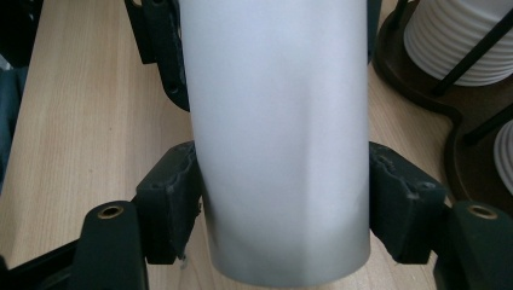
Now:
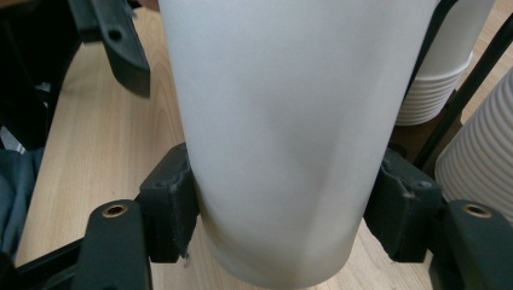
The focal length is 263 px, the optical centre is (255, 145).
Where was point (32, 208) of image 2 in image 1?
[17, 136]
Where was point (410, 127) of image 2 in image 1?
[471, 89]
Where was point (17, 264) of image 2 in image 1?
[4, 196]
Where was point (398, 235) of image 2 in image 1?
on the gripper
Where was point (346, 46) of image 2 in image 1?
out of view
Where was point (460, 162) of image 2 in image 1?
out of view
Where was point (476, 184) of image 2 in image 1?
out of view
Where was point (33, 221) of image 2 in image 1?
[19, 151]
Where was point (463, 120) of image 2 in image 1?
out of view
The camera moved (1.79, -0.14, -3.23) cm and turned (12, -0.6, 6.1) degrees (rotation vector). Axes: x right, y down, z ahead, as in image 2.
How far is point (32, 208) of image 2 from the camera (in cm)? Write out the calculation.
In image 1: (17, 136)
Lens distortion: small
Without the rotation = (17, 136) rotated by (-12, 0.6, -6.1) degrees = (19, 217)
Parallax in x = 19 - 32 = -13 px
Pixels from centre = 19 - 255 = -236 px
Depth = (focal length · move right - pixels from centre · move ahead) / parallax = (263 · 1.79 - (-236) · (-3.23)) / (-13) = (470.77 - 762.28) / (-13) = -291.51 / (-13) = 22.4 cm
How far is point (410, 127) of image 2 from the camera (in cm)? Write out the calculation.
In image 1: (471, 89)
Lens distortion: small
Without the rotation = (471, 89) rotated by (-12, 0.6, -6.1) degrees = (465, 122)
Parallax in x = 465 - 410 = 55 px
Pixels from centre = 465 - 255 = 210 px
Depth = (focal length · move right - pixels from centre · move ahead) / parallax = (263 · 1.79 - 210 · (-3.23)) / 55 = (470.77 - (-678.3)) / 55 = 1149.07 / 55 = 20.9 cm
